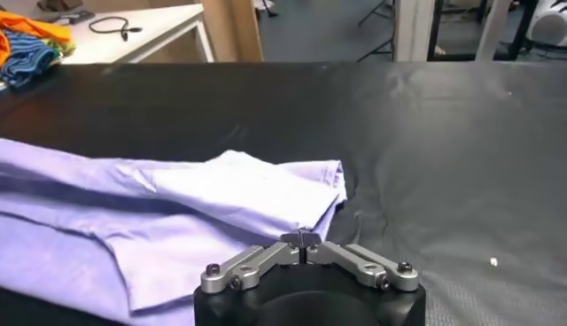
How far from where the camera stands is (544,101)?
37.5 centimetres

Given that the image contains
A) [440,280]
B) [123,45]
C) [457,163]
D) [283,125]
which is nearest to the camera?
[440,280]

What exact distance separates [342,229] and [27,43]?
0.952 m

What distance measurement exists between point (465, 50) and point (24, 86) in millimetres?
2686

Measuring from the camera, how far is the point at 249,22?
6.890 ft

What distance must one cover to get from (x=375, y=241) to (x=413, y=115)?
213 millimetres

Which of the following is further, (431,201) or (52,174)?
(52,174)

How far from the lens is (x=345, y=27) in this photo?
305.2cm

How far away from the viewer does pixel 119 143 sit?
45.8 cm

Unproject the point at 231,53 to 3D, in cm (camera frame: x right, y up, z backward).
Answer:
(-43.3, 92.0, -235.1)

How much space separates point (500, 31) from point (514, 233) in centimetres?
127.2

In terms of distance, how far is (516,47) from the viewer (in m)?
1.843

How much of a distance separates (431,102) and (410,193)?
18.3cm

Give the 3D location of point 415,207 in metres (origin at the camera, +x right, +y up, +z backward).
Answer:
(0.128, -0.040, -0.287)

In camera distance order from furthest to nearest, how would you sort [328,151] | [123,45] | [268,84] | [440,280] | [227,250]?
[123,45] → [268,84] → [328,151] → [227,250] → [440,280]

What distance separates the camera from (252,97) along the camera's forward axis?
0.506 meters

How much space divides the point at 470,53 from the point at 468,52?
0.739ft

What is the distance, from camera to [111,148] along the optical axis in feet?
1.487

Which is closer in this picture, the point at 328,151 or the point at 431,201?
the point at 431,201

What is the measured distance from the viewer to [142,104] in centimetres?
55.1

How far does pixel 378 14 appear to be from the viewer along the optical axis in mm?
3195

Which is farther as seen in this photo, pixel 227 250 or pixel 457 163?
pixel 457 163

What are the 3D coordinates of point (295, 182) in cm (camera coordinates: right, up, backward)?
(1.1, -1.6, -30.1)
